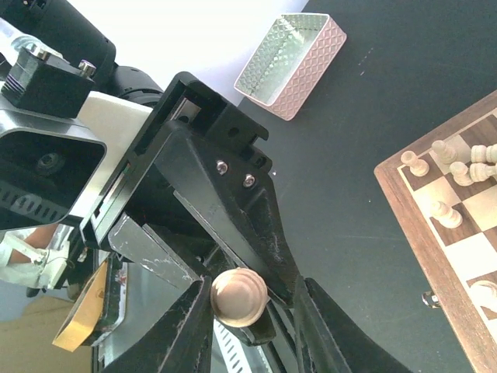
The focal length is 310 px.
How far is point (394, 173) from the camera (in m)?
0.323
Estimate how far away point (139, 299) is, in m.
0.710
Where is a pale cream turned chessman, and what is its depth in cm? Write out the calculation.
Location: (238, 291)
Edge pixels: (234, 269), (244, 326)
Span in pixels = √((244 - 234)² + (326 - 269)²) = 58 px
Physical span ≈ 1.7 cm
Distance = focal length × physical span / span in pixels = 310 × 1.7 / 58 = 9.1 cm
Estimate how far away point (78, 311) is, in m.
0.680
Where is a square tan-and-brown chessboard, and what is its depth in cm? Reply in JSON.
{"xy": [456, 258], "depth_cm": 25.3}
